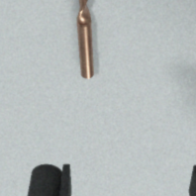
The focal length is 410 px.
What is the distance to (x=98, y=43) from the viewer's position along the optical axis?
10.41 inches

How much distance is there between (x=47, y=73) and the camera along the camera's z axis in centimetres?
27.7

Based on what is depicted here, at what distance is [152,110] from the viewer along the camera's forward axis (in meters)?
0.317

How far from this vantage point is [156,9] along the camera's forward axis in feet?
0.825
